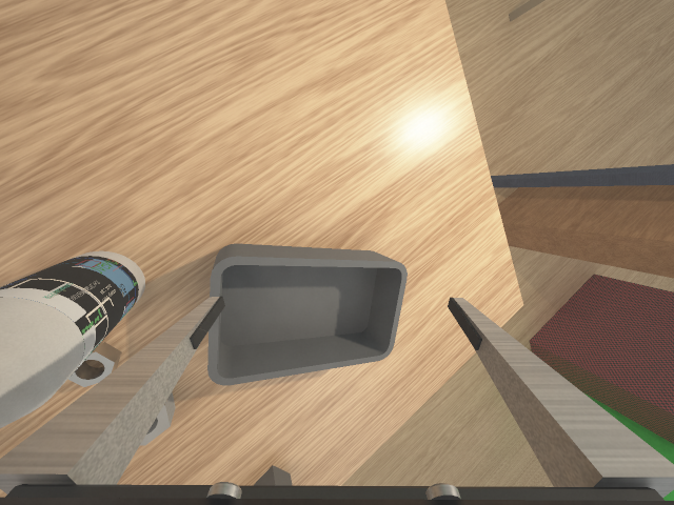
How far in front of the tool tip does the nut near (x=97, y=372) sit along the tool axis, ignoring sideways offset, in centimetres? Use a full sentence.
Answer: The fingertips would draw even with the nut near (x=97, y=372) after a forward move of 4.0 centimetres.
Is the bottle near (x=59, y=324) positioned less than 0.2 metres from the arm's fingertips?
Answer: yes
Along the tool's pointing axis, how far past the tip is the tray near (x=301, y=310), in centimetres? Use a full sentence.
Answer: The forward distance from the fingertips along the approach axis to the tray near (x=301, y=310) is 10.8 centimetres.
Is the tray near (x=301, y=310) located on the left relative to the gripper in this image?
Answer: yes
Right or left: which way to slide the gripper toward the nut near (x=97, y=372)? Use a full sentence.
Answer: To line up with the nut near (x=97, y=372), the gripper must shift left.
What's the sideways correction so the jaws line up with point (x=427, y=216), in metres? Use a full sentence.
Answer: In the left-right direction, point (x=427, y=216) is displaced from the claw by 0.106 metres to the right.
